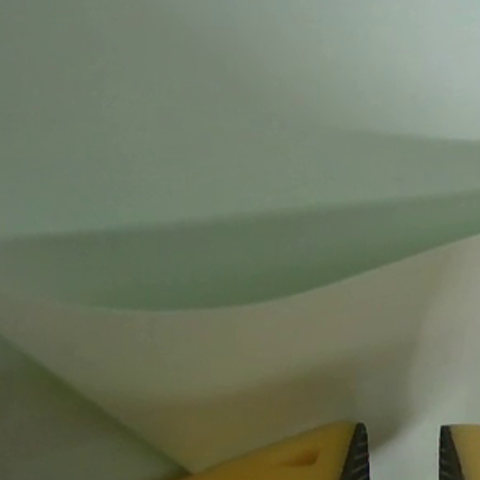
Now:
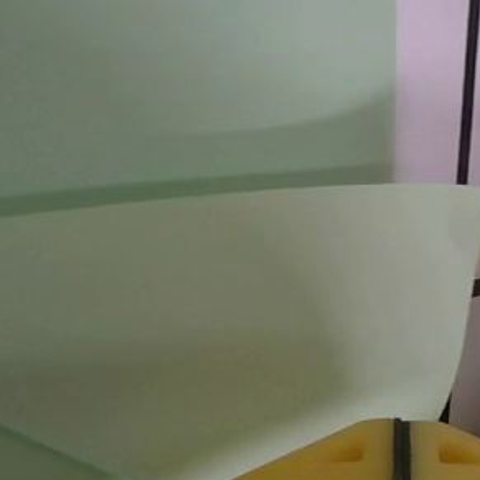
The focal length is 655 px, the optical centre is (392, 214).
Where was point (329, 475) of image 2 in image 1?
on the gripper
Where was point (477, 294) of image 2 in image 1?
out of view
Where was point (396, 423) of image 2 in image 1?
on the gripper
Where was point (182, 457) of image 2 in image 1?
out of view
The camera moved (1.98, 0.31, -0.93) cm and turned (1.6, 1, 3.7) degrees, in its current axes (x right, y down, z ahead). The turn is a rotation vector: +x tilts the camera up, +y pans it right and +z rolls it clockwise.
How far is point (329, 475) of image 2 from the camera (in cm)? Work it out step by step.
Same point in image 1: it moves with the camera, so can't triangulate
Depth ≈ 7.4 cm
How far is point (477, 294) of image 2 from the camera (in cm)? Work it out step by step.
Same point in image 1: out of view, so can't triangulate
Depth ≈ 14.6 cm
